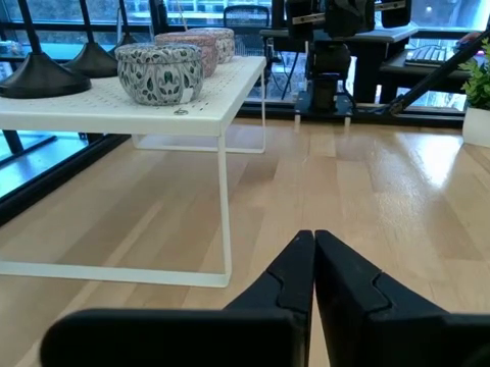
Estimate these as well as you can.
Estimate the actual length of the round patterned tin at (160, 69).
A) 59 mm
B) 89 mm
A

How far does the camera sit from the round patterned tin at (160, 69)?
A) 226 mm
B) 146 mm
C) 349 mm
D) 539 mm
A

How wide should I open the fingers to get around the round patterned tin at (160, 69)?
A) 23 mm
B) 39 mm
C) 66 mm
B

